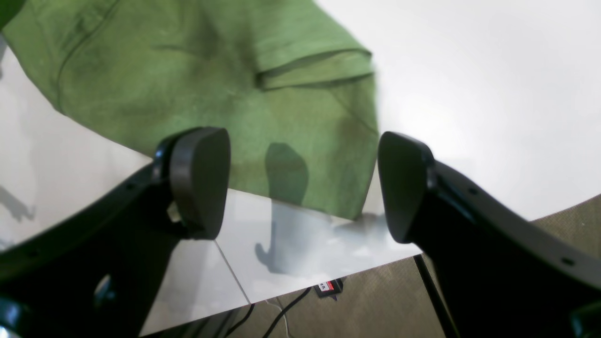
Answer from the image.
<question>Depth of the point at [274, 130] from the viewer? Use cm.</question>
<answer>Roughly 16.3 centimeters.</answer>
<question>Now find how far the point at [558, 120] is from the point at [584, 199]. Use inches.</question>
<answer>Roughly 1.9 inches.</answer>
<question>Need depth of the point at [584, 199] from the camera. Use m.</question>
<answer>Roughly 0.139 meters.</answer>
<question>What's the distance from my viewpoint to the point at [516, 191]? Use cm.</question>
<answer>Roughly 14.5 centimeters.</answer>
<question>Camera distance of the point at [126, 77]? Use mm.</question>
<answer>Roughly 164 millimeters.</answer>
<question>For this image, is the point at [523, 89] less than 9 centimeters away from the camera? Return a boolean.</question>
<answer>False</answer>
